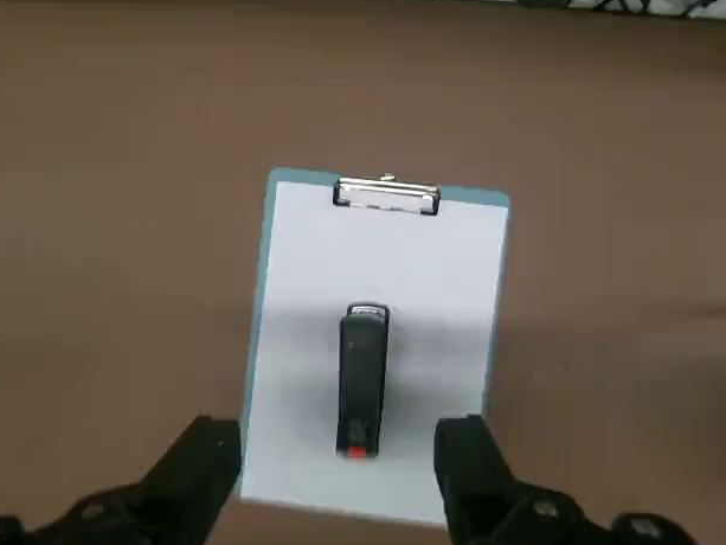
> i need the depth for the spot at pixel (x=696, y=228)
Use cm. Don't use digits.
forty centimetres
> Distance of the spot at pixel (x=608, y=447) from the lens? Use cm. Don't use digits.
forty centimetres
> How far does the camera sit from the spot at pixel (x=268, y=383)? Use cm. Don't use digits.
forty-two centimetres
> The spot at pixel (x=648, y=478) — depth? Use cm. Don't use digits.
forty centimetres
